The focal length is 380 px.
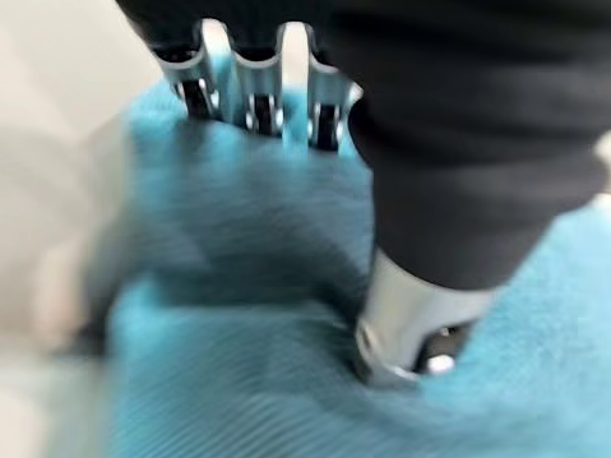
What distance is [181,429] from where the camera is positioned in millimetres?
103

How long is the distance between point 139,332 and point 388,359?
0.07 metres

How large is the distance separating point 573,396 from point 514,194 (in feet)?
0.32

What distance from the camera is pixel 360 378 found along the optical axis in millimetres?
109

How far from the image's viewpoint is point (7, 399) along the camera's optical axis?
0.10 meters

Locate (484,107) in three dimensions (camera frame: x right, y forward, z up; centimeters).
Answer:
(2.4, 5.2, 1.6)

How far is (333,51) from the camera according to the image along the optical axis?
62 mm

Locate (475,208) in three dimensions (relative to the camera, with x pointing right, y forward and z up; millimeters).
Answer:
(26, 59, 3)

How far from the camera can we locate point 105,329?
118 millimetres

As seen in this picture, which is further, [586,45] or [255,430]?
[255,430]

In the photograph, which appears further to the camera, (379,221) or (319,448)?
(319,448)

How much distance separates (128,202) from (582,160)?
0.408 ft

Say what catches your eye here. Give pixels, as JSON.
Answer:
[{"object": "teal cloth", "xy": [265, 394]}]

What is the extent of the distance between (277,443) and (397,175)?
0.08 meters

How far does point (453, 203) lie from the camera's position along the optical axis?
2.35 inches

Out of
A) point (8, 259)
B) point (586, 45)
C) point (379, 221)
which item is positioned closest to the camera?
point (586, 45)

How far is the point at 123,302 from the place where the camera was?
11.8 cm

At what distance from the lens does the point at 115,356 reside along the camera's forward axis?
4.48 inches
